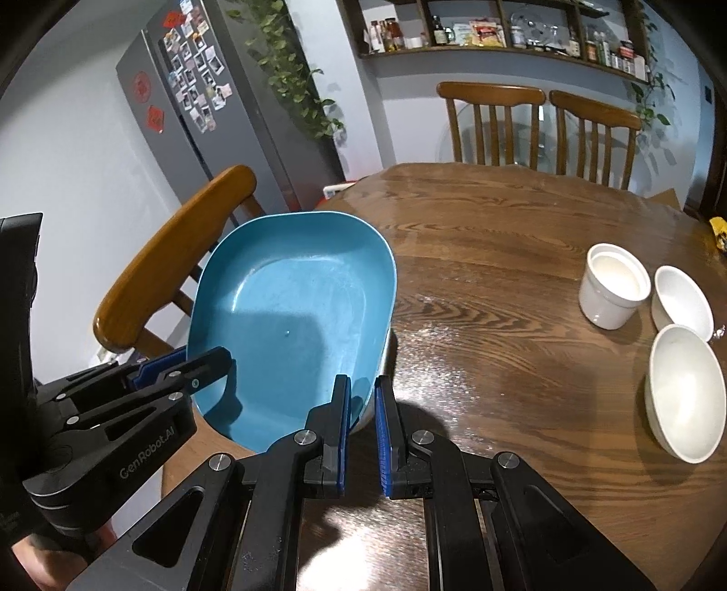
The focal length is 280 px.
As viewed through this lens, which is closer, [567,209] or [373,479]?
[373,479]

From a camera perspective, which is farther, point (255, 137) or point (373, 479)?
point (255, 137)

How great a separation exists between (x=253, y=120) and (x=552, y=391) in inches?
45.87

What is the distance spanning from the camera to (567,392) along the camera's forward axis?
7.89 inches

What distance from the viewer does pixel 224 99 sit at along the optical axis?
74.3 centimetres

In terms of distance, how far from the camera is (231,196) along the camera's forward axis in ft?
1.569

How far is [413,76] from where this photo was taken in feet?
3.077

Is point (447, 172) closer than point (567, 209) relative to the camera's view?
No

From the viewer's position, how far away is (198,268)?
17.91 inches

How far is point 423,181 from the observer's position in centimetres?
49.8

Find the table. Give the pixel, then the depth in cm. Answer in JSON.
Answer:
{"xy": [500, 237], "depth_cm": 34.9}

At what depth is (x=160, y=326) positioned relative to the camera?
1.407 m

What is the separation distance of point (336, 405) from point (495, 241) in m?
0.341

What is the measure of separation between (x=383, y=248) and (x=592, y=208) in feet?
1.559

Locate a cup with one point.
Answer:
[614,291]

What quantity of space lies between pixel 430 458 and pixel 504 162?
1249 millimetres

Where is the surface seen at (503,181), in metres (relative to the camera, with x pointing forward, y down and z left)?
(0.444, -0.247, -0.271)

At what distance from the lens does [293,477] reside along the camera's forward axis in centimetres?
6.0

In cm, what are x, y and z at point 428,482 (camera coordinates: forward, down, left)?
(6.3, 4.6, -1.8)
